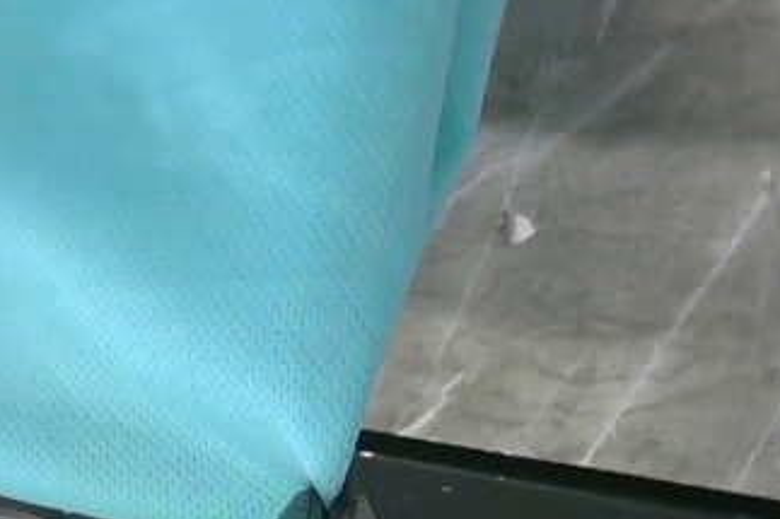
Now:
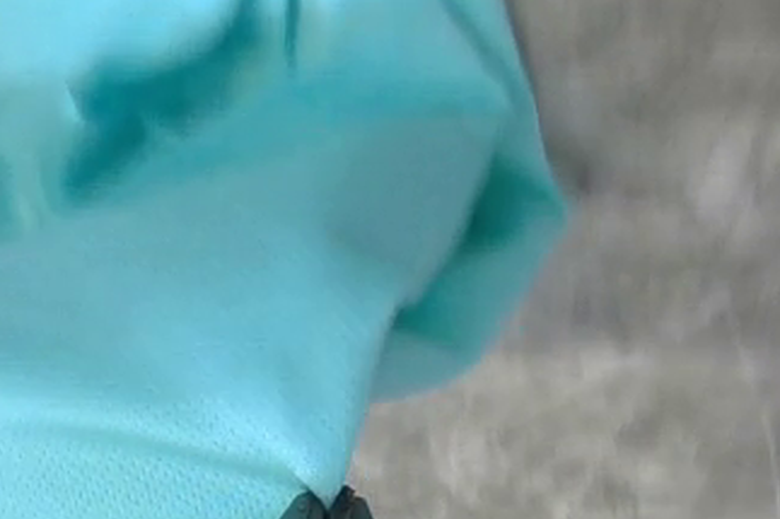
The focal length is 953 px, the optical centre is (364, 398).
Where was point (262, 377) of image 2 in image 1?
moved
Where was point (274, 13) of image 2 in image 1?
out of view
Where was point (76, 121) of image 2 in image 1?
out of view
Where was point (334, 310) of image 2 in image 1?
moved
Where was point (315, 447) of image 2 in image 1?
moved
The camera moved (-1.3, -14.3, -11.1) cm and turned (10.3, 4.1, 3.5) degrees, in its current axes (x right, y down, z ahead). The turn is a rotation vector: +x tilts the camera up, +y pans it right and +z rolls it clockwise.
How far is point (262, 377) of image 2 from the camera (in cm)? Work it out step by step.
Same point in image 1: it moved, so can't triangulate
Estimated depth: about 15.0 cm
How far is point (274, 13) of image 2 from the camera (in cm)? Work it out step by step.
Same point in image 1: out of view, so can't triangulate
Estimated depth: about 24.7 cm
